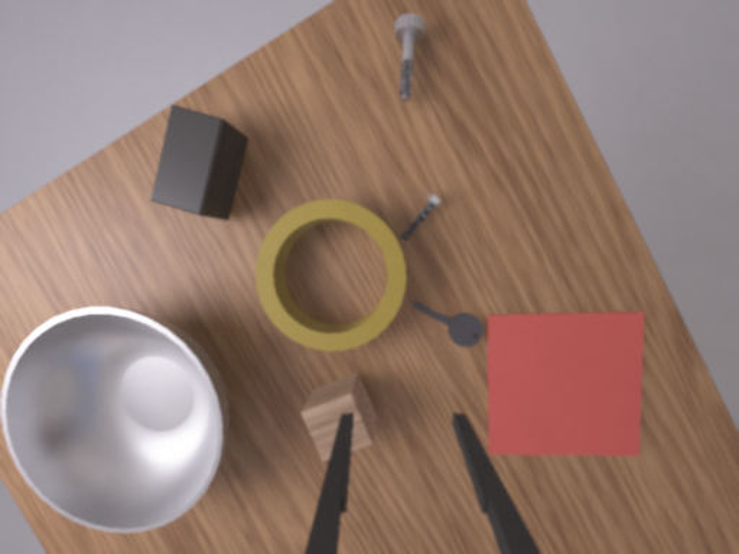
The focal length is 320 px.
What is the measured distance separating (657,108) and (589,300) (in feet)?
3.547

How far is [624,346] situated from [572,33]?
109.0 cm

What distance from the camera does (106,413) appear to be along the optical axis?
25.0cm

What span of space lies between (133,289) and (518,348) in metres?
0.290

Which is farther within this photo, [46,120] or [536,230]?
[46,120]

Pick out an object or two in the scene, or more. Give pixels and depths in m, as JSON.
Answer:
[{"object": "tile", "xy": [565, 383], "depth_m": 0.227}, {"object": "cube", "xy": [329, 410], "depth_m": 0.205}, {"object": "bowl", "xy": [114, 419], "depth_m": 0.252}, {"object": "key", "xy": [456, 325], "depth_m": 0.227}, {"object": "bolt", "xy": [422, 217], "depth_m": 0.220}, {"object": "block", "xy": [199, 163], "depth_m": 0.197}]

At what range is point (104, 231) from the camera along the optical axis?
0.801 feet

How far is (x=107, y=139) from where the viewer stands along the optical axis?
103.8cm

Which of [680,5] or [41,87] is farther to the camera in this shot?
[41,87]

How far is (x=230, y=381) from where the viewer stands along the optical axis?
0.811 ft

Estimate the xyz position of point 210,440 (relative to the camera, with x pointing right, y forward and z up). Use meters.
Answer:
(-0.117, 0.236, -0.120)

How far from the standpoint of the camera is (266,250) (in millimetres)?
212

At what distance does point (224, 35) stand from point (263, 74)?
1.034 m

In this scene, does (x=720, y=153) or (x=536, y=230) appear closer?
(x=536, y=230)

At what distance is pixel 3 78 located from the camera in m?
1.046

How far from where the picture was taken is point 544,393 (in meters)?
0.228

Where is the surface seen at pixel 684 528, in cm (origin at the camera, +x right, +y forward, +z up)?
(22.8, 23.2, -18.2)

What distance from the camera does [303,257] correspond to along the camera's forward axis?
23.5 cm
